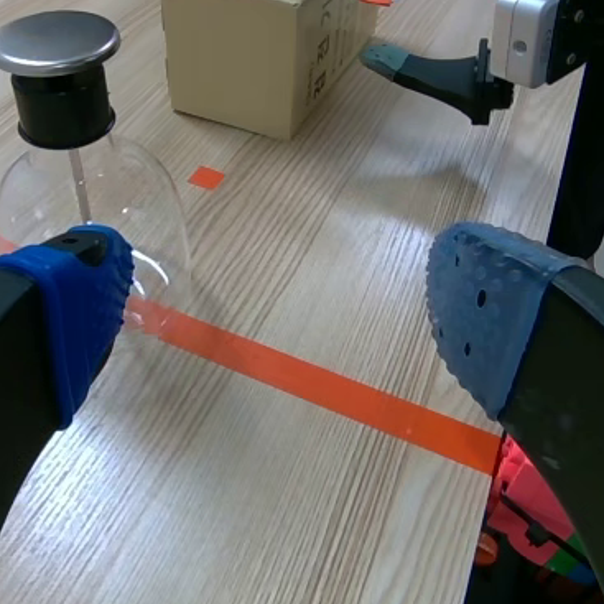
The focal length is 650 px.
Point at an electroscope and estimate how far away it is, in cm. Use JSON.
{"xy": [61, 134], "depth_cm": 25.5}
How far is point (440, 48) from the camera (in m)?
0.54
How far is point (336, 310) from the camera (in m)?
0.34
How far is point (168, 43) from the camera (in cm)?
44.7
